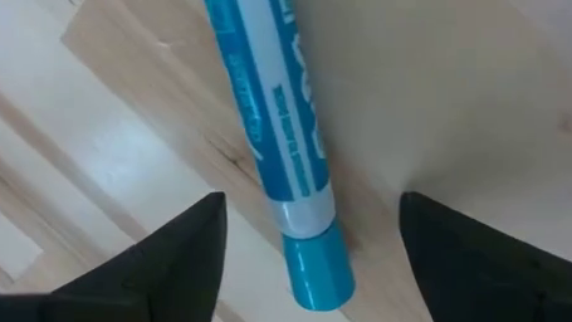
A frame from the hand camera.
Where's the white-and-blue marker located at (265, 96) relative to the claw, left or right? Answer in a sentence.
To grasp the white-and-blue marker located at (265, 96), the jaws have to slide left.
